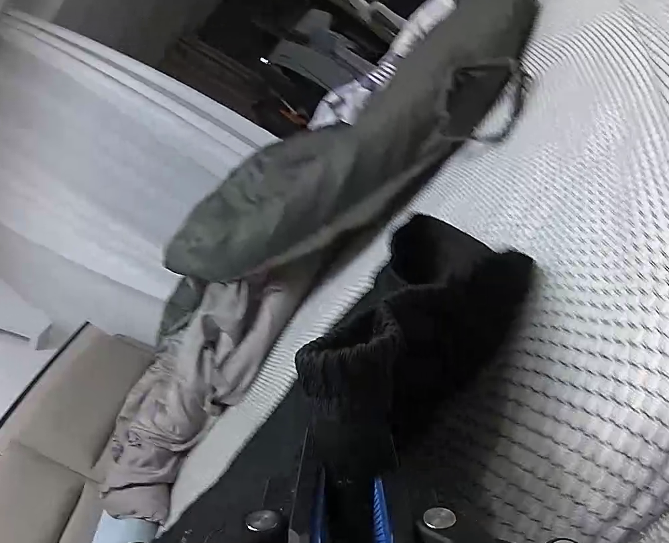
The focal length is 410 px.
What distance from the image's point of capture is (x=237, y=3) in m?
3.623

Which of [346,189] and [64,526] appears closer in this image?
[346,189]

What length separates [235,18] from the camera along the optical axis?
12.076 feet

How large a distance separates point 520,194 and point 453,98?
24.5 cm

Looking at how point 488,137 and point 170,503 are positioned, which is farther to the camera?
point 170,503

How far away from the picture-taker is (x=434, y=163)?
2.078ft

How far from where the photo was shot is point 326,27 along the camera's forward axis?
363.8 cm

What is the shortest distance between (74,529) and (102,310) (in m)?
1.439

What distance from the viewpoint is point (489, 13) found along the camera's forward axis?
1.775ft

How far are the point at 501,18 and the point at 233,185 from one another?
74.5 cm

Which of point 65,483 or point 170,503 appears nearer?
point 170,503

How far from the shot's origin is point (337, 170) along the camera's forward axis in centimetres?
61.4

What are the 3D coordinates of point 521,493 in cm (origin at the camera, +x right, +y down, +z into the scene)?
(9.5, 10.8, 17.0)

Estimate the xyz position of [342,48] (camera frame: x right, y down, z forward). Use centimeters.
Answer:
(6.8, -225.5, 371.4)

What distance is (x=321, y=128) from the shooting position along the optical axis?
0.880 metres

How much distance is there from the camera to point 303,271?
850mm

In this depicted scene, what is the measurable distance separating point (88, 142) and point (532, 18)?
2028 millimetres
